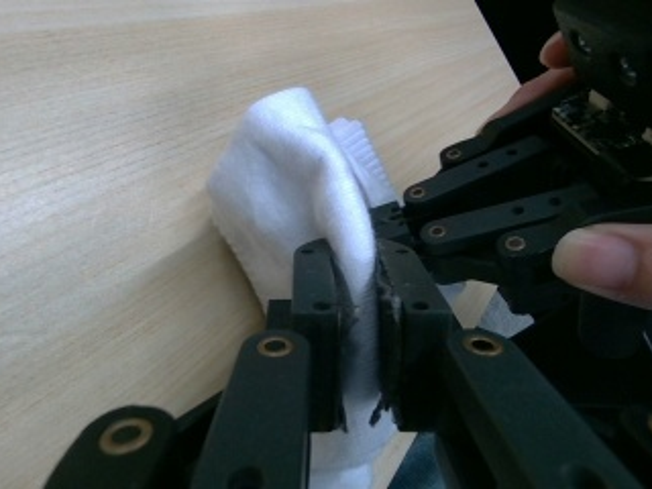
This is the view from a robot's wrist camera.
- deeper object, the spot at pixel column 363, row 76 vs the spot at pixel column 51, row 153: spot at pixel column 363, row 76
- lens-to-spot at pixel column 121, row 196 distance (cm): 13.3
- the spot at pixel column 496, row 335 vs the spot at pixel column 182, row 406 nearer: spot at pixel column 496, row 335
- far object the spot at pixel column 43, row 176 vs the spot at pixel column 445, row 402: spot at pixel column 43, row 176
